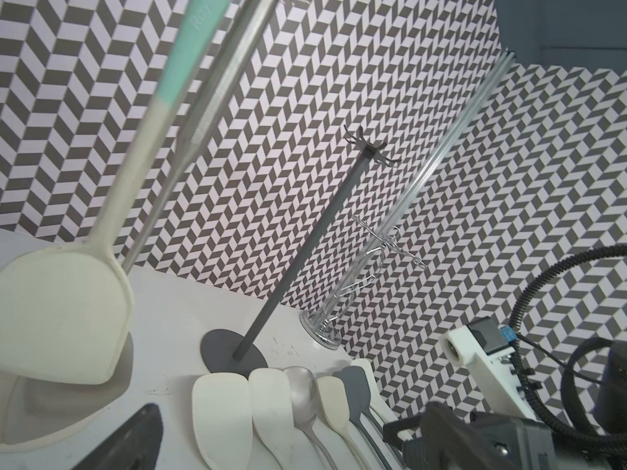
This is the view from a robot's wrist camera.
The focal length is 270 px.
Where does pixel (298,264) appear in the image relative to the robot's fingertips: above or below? above
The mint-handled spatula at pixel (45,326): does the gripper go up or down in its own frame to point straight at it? down
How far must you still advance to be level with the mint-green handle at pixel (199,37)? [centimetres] 13.8
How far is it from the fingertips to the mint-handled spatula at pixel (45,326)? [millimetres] 200
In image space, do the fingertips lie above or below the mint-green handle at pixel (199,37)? below
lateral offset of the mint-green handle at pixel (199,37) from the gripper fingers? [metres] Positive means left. 0.049
